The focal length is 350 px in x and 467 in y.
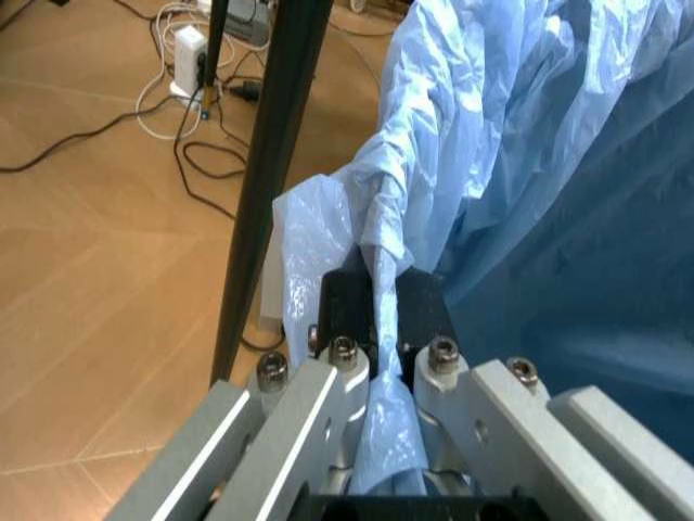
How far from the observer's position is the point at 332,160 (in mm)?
1223

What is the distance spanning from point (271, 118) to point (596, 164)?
0.896 ft

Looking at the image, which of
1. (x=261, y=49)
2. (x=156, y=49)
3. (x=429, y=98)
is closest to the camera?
(x=429, y=98)

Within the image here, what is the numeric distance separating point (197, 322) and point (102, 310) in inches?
7.44

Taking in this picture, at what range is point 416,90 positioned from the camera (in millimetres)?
126

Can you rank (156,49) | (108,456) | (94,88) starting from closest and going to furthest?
(108,456) → (94,88) → (156,49)

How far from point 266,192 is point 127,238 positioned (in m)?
0.610

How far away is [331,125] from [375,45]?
0.671 m

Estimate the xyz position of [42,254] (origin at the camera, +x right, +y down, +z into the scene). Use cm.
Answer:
(-64.9, -1.3, 74.4)

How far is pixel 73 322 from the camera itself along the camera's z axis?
70.0 cm

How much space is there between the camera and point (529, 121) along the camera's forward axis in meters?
0.162

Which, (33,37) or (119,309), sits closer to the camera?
(119,309)

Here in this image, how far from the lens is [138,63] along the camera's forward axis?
112.7 cm

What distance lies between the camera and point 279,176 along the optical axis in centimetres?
38.5

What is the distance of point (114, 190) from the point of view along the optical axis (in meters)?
0.876

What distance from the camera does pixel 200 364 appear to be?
2.439 feet

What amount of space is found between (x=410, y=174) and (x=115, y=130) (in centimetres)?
110.0

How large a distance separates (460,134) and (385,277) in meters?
0.065

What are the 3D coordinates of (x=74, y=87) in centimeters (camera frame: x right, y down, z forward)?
(-77.3, -37.4, 98.9)

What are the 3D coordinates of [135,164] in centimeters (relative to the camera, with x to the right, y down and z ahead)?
(-56.5, -19.7, 93.5)

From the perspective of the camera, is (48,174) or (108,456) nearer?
(108,456)

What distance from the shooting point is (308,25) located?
310 millimetres

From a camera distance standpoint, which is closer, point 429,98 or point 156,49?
point 429,98
